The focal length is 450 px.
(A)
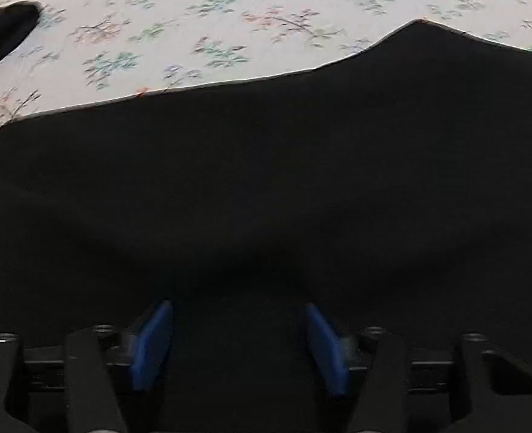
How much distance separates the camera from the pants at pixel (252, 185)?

about 18 centimetres

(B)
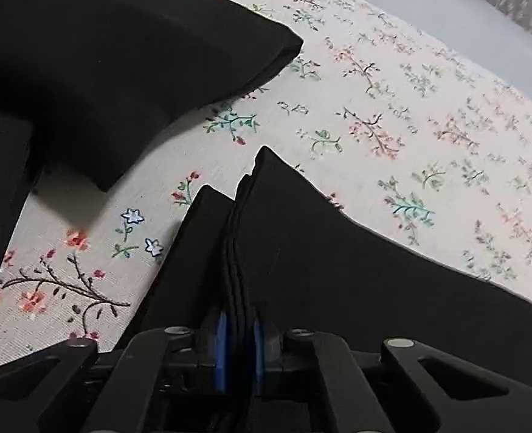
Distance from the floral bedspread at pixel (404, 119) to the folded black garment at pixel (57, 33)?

about 28 centimetres

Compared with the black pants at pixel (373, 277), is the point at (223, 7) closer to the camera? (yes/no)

no

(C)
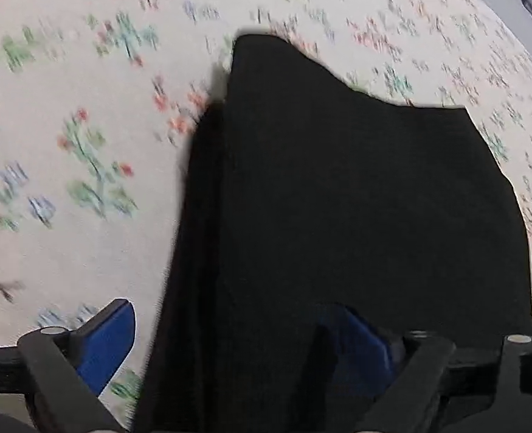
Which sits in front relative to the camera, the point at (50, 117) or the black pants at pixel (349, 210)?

the point at (50, 117)

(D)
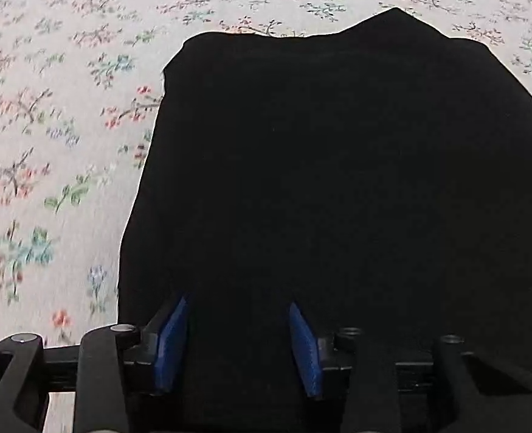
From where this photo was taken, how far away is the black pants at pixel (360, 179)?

about 21 centimetres

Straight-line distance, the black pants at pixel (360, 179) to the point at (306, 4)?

about 28 centimetres

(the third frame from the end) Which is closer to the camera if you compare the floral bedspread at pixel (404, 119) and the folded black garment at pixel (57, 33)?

the folded black garment

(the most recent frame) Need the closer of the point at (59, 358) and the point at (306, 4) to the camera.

the point at (59, 358)

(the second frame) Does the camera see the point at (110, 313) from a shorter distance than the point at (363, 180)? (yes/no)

yes

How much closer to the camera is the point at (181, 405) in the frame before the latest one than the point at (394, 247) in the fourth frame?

4 centimetres

